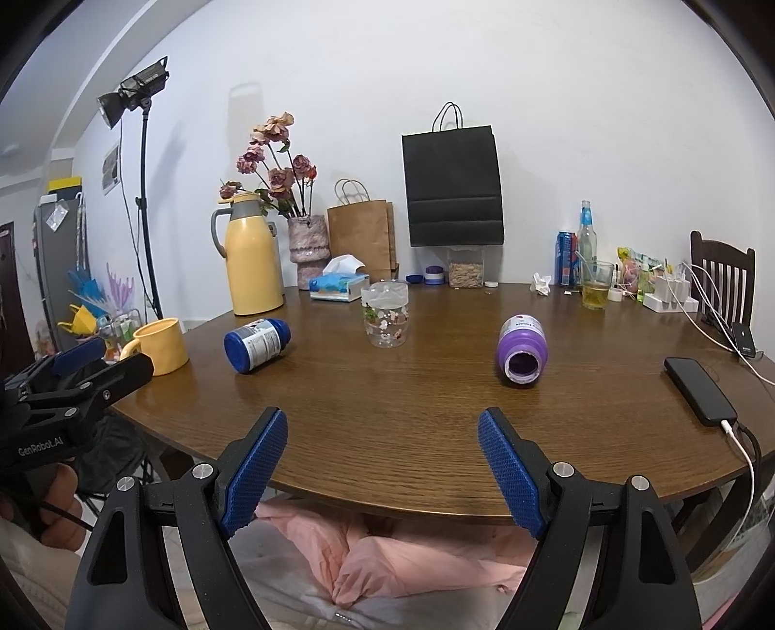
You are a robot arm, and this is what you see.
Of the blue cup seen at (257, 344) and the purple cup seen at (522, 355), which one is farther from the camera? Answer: The blue cup
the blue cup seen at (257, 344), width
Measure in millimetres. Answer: 62 millimetres
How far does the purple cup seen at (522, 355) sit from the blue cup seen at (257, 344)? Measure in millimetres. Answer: 341 millimetres
